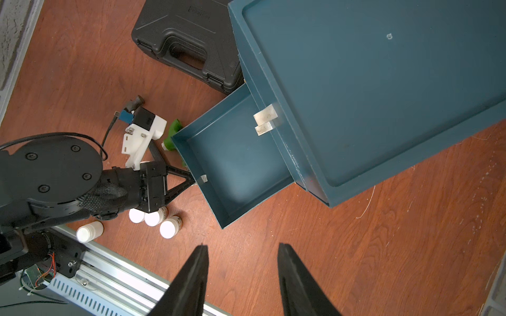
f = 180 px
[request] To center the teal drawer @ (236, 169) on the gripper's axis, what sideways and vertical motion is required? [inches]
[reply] 1 inch left, then 4 inches down
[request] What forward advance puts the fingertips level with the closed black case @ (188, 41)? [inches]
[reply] Around 12 inches
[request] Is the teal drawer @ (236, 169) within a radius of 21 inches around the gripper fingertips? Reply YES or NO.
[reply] YES
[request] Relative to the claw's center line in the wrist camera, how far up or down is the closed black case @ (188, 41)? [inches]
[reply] 5 inches up
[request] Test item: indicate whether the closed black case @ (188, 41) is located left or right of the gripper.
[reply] Left
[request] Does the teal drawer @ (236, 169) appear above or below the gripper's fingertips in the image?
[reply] Above
